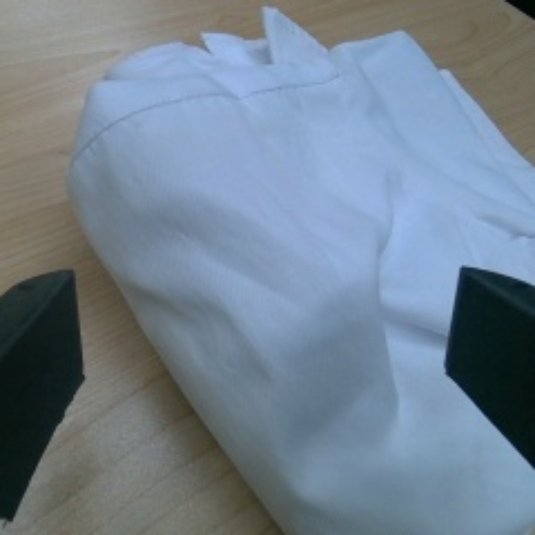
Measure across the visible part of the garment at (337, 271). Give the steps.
Actual size ≈ 16.2 cm
Edge pixels: (126, 60), (514, 448)
Size in pixels = √((514 − 126)² + (448 − 60)²) = 549 px
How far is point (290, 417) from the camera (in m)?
0.11
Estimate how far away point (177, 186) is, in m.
0.12
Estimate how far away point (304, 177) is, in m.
0.14
